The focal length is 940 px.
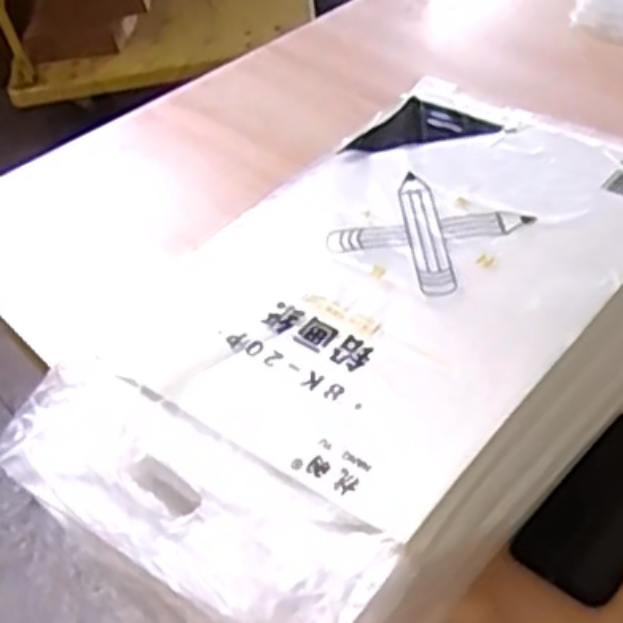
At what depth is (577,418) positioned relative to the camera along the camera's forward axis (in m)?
0.639

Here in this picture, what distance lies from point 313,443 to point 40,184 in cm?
69.0

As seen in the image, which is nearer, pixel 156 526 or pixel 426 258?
pixel 156 526

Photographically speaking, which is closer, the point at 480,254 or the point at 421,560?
the point at 421,560

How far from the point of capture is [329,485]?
0.534m

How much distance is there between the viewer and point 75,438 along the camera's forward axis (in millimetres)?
596

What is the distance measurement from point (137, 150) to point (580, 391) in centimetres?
69.8

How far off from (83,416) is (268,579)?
0.570 ft

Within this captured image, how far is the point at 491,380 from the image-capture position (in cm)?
56.0

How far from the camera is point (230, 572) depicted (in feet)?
1.687

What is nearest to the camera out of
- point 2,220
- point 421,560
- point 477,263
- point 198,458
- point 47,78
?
point 421,560

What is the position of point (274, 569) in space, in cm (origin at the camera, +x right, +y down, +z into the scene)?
(-1.9, 13.9, 51.0)

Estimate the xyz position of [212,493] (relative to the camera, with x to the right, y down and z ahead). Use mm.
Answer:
(-57, 105, 553)

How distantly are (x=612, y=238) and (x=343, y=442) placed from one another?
249 mm

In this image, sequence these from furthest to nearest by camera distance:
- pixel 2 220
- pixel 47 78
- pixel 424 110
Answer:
1. pixel 47 78
2. pixel 2 220
3. pixel 424 110

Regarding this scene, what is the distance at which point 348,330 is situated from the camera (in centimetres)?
61.2

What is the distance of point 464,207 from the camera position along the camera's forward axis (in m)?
0.683

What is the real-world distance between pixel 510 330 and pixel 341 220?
0.168m

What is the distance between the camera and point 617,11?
1.143m

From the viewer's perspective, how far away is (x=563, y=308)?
595 millimetres

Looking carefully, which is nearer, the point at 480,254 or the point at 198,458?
the point at 198,458

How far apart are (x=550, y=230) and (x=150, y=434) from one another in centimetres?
30.9

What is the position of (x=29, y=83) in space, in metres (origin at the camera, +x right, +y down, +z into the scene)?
(-0.789, -0.642, 2.725)
